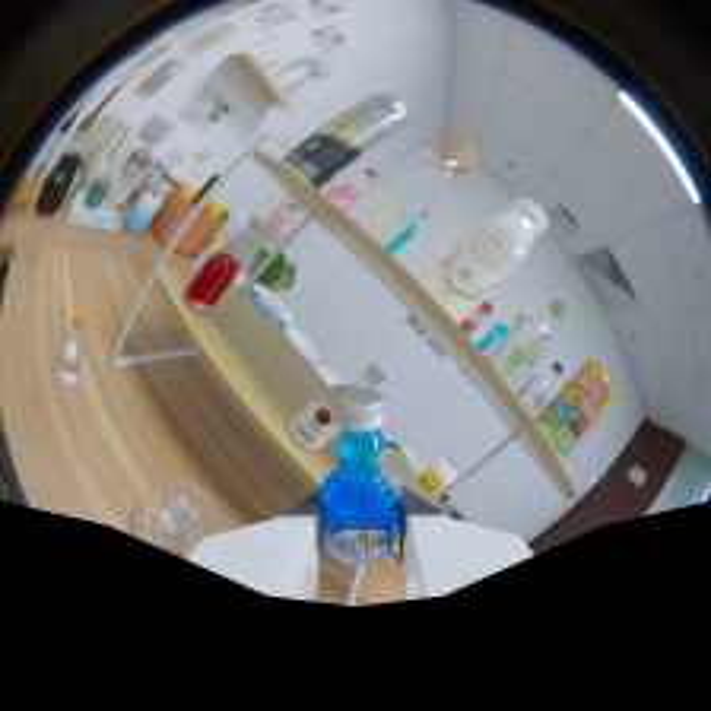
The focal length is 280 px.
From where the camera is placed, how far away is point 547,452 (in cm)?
18.5

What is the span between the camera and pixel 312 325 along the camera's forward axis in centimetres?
214.5

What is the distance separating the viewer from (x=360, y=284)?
80.75 inches

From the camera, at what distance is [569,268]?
1721 mm

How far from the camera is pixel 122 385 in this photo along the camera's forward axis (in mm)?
267

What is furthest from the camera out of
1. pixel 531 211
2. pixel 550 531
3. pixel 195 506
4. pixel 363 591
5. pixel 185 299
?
pixel 550 531

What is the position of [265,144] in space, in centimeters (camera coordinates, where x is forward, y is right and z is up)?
(90.1, -40.2, 94.7)

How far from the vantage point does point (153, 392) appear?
315 mm

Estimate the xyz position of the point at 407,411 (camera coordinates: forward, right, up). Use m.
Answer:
(2.073, 0.399, -0.411)

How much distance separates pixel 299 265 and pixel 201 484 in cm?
206.2

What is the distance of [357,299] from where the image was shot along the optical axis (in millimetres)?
2065

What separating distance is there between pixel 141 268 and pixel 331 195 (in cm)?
47.1

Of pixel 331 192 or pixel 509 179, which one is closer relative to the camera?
pixel 331 192

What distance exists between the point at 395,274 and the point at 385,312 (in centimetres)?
187.3

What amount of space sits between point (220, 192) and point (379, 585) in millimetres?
1450

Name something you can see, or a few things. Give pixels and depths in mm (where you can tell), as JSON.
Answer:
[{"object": "white jug", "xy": [496, 242], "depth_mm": 191}, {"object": "red jar", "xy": [211, 280], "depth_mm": 244}, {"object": "small bottle", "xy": [71, 353]}, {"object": "wooden counter", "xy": [80, 398]}, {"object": "shelves", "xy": [398, 271], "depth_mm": 193}, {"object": "glass", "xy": [172, 518]}]

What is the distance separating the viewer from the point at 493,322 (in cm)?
190.2

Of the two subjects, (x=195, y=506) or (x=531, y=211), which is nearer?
(x=531, y=211)
